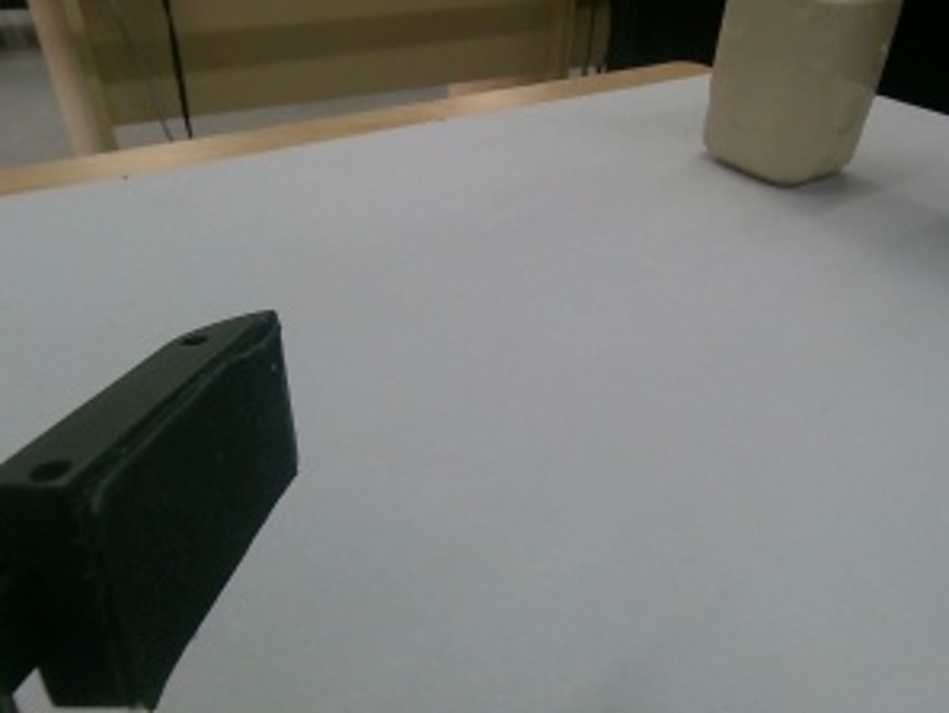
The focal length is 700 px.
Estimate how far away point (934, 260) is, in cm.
36.4
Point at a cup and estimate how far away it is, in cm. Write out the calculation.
Pixel: (803, 39)
Opposite edges: (716, 58), (871, 97)
Span in the image = sqrt((871 - 716)**2 + (97 - 58)**2) = 160 px
Actual span ~ 9.6 cm
Distance = focal length * actual span / span in the image = 700 * 9.6 / 160 = 42.0 cm
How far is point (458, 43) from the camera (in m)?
1.789
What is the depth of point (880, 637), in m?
0.181
